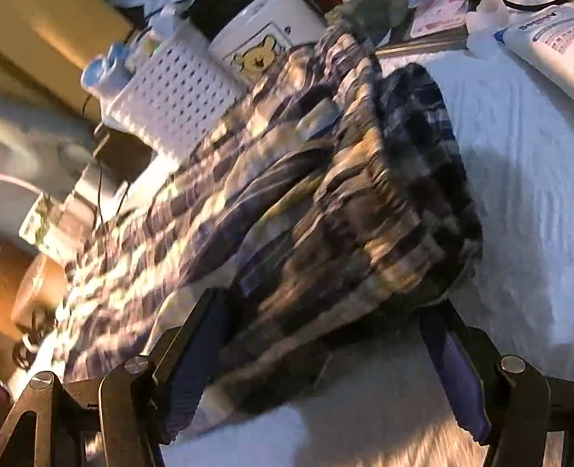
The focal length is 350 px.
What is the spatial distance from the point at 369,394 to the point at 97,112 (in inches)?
16.44

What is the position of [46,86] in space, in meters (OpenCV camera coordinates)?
(-0.312, -0.173, 0.331)

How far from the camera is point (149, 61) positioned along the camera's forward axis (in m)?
0.25

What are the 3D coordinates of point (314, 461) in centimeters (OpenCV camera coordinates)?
(0.8, 9.2, 11.8)

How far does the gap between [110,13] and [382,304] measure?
385 mm

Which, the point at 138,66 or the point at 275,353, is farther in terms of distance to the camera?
the point at 138,66

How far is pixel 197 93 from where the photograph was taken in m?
0.28

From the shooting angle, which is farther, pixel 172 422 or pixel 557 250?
pixel 557 250

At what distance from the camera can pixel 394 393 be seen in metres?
0.11

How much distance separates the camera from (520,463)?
4.2 cm

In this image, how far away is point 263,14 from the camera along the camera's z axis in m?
0.24

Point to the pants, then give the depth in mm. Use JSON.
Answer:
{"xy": [356, 204], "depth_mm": 89}

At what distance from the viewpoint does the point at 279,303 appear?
0.10m

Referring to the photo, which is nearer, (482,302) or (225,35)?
(482,302)

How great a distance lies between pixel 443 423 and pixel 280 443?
0.07 m

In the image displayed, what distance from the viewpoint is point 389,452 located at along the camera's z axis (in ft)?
0.33

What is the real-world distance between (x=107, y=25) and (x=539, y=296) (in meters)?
0.42

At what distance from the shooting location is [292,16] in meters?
0.24
